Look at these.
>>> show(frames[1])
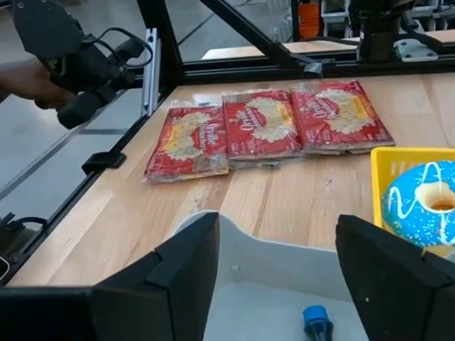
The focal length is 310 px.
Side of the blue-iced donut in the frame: right.
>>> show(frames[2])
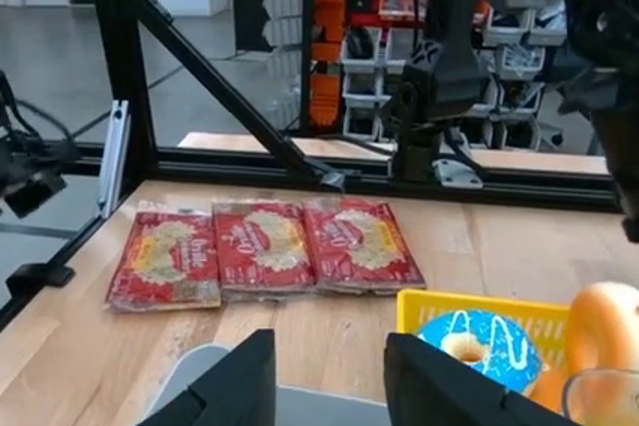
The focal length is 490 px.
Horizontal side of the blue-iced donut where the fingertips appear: left
